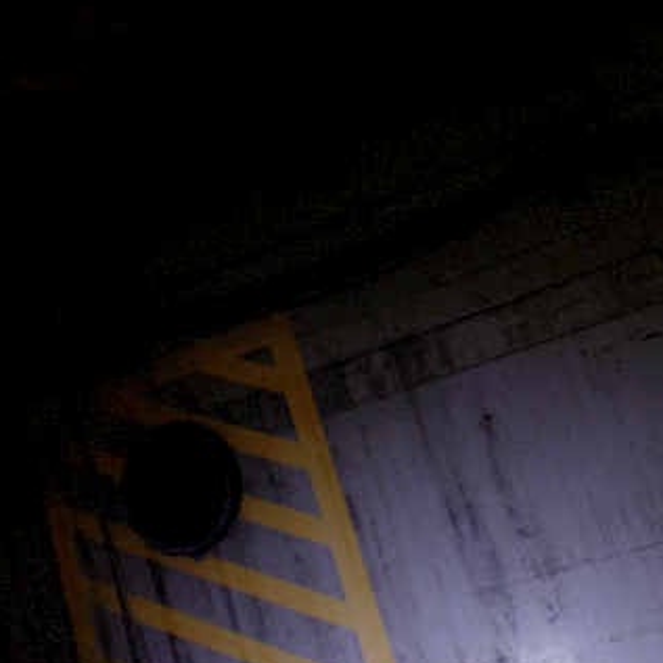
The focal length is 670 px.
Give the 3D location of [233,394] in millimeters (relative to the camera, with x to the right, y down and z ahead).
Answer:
(-600, 383, 4368)

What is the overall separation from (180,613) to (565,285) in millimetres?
3131

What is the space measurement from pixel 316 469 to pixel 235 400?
69 centimetres

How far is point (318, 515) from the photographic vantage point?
4143mm

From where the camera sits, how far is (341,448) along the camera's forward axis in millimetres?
4103

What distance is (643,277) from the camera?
352 centimetres

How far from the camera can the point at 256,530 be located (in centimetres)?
428

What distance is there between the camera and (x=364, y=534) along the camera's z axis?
404 cm

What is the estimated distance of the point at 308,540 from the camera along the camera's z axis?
164 inches

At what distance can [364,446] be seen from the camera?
405cm

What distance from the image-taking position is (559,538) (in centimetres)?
365

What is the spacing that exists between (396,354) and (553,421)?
979mm

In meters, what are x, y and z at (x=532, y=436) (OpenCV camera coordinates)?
(1.14, 0.58, 3.71)

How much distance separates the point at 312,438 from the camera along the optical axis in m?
4.17

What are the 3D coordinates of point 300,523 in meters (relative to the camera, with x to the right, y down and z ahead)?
(-0.17, 1.15, 4.19)
